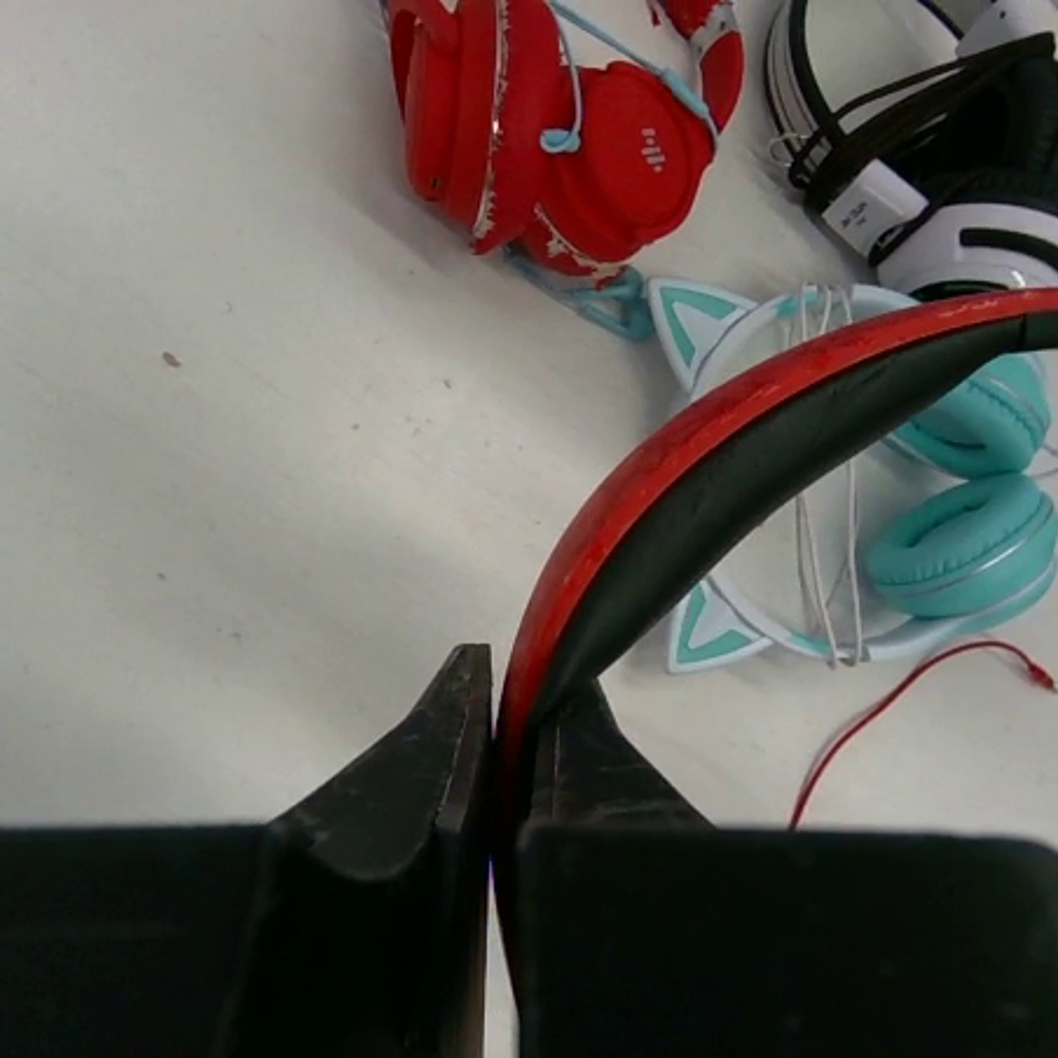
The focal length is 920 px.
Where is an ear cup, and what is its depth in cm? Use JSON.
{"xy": [970, 551], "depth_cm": 40.8}
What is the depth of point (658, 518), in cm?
11.6
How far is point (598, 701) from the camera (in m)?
0.118
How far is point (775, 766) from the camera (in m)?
0.442
